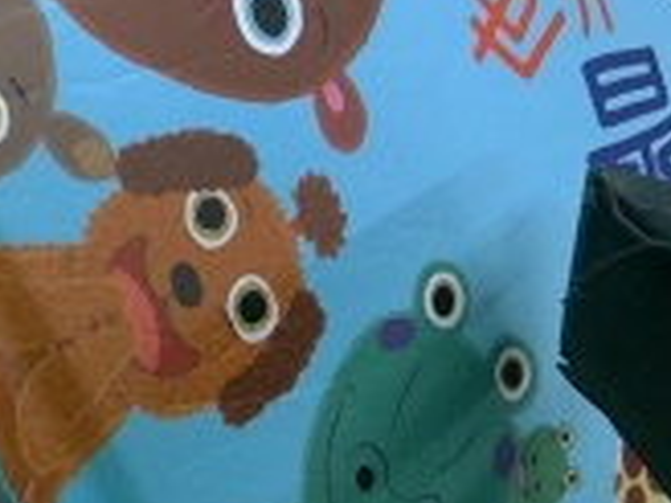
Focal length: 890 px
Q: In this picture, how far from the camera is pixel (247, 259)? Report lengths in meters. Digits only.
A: 0.080
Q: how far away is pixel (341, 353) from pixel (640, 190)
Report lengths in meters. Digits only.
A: 0.032
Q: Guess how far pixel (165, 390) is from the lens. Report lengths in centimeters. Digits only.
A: 7.5
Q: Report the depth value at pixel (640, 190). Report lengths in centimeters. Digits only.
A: 9.0
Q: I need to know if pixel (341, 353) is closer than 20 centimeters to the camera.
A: Yes.
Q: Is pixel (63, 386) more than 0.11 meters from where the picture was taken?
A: No.
